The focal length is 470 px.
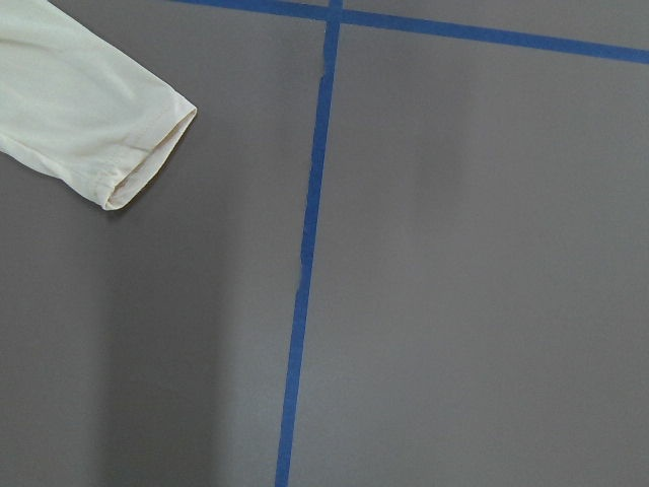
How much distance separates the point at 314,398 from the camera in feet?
1.168

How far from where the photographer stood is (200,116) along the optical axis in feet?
1.124

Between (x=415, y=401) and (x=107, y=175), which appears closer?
(x=107, y=175)

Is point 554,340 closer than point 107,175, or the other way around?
point 107,175

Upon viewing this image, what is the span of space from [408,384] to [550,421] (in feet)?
0.383

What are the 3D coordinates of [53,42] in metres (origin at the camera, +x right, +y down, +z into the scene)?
(-0.195, -0.143, 0.334)

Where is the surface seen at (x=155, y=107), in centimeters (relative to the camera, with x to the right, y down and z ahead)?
(-12.2, -9.7, 33.6)

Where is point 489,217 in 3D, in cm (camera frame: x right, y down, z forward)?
(12.4, -1.8, 35.5)

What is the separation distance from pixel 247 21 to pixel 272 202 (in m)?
0.132

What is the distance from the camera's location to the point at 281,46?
0.342m

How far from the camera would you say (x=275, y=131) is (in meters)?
0.345

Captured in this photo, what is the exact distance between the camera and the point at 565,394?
14.37 inches

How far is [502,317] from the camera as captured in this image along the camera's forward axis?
360mm

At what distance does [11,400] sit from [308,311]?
229 millimetres

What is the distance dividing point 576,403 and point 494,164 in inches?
7.76

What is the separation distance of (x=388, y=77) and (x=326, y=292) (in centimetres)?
16.6

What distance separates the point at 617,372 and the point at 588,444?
61 mm

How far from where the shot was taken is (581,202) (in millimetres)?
358

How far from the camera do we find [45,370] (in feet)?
1.133

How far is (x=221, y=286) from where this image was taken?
13.72 inches
